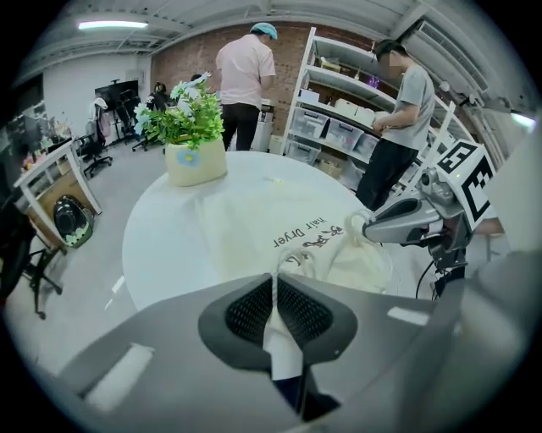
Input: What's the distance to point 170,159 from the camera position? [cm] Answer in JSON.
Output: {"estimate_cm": 18.1}
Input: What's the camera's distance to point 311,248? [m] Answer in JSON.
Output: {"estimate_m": 0.160}
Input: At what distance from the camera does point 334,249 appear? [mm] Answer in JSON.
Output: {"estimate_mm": 161}
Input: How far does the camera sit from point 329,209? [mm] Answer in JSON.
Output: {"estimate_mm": 242}
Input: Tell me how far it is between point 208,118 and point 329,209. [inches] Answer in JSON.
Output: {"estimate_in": 10.5}
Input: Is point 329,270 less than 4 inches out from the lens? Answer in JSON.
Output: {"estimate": false}
